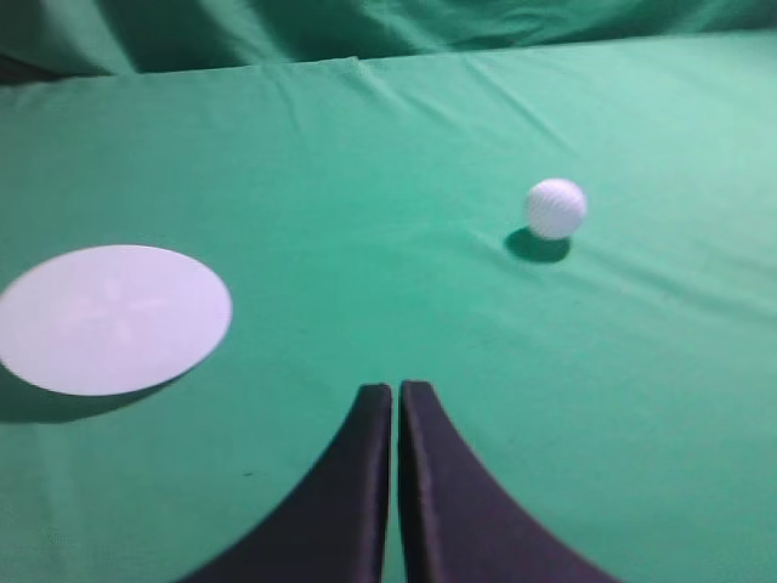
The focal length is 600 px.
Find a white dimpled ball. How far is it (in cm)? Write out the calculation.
Pixel: (556, 205)
Endpoints: (526, 209), (586, 209)
Span in the image = 586 - 526 = 60 px
Real span ≈ 3.7 cm
Distance = focal length * real span / span in the image = 600 * 3.7 / 60 = 37.0 cm
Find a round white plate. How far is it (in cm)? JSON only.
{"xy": [117, 318], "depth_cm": 32.7}
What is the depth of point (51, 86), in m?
0.60
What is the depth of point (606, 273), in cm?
37.6
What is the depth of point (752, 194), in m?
0.46
